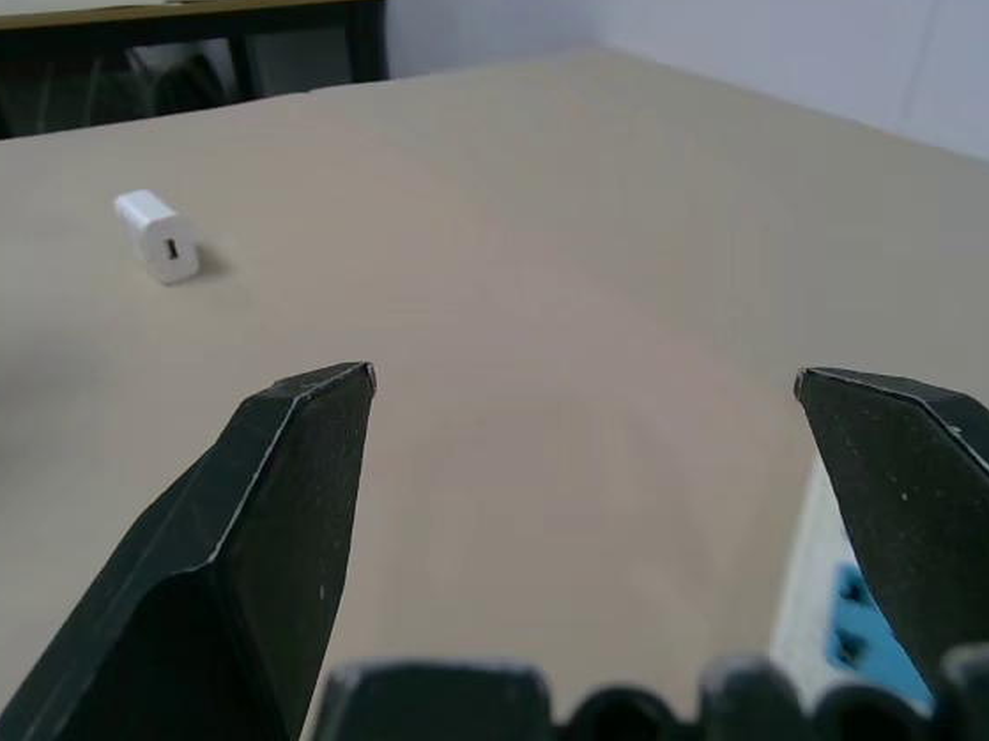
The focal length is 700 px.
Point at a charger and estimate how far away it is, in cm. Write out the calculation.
Pixel: (156, 232)
Opposite edges: (136, 247), (184, 220)
Size in the image = sqrt((184 - 136)^2 + (247 - 220)^2) = 55 px
Actual size ≈ 2.9 cm
Depth = focal length * actual size / size in the image = 700 * 2.9 / 55 = 36.9 cm
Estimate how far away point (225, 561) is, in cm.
5.8
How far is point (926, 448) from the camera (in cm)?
7.4
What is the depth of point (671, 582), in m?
0.217
